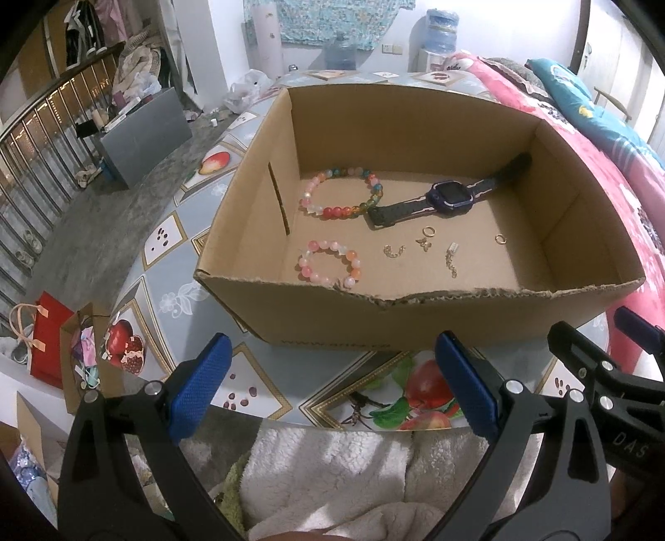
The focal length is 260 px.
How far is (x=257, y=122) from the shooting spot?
1.272 feet

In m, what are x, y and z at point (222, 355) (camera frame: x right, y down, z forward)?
(-0.047, 0.037, 0.094)

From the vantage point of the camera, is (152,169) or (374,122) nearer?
(374,122)

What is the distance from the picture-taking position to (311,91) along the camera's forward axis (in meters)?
0.211

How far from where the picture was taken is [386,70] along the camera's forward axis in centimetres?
170.0

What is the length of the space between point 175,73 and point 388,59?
1710 mm

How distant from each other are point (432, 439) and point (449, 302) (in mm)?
184

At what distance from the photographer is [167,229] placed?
264 mm

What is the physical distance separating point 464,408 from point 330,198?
238 millimetres

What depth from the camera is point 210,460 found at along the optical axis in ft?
1.577

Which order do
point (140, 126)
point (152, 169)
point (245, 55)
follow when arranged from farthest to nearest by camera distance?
point (245, 55), point (152, 169), point (140, 126)

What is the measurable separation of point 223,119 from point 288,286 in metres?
1.841

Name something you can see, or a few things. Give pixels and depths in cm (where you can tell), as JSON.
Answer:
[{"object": "table", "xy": [266, 387], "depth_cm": 17.4}, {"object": "short chain", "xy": [393, 251]}, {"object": "pink bracelet", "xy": [328, 265]}, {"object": "clasp chain", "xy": [452, 259]}, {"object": "box", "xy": [416, 325], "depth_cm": 12.3}, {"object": "multicolour bracelet", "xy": [343, 194]}]

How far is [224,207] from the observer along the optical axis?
115mm

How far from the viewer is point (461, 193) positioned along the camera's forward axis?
249mm

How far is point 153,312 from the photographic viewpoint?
0.207 metres

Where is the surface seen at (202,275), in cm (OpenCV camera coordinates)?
(-5.4, 0.4, 9.4)

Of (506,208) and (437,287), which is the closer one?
(437,287)
